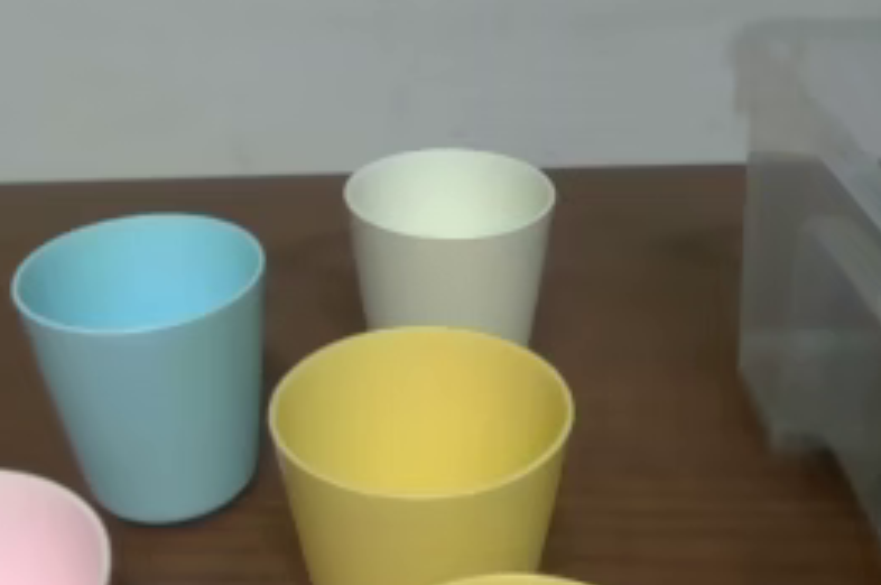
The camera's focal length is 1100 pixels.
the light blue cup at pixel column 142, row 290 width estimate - 6.6 centimetres
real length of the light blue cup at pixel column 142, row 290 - 9.9 centimetres
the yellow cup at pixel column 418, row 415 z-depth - 31.8 centimetres
